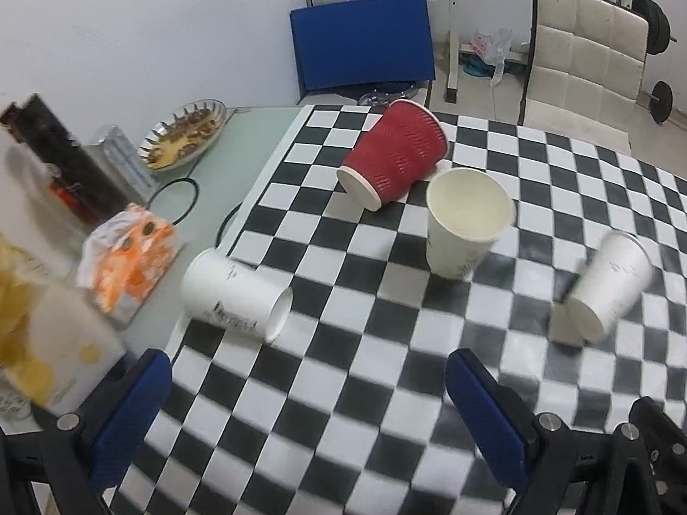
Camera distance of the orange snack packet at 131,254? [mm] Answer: 360 mm, roughly.
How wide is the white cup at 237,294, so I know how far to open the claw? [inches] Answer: Close to 2.5 in.
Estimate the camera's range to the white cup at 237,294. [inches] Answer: Approximately 11.3 in.
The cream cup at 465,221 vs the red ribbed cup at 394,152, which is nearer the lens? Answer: The cream cup sits closer.
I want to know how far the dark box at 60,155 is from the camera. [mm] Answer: 312 mm, roughly.
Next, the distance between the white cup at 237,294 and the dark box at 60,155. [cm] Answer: Roughly 28.5 cm in a straight line.
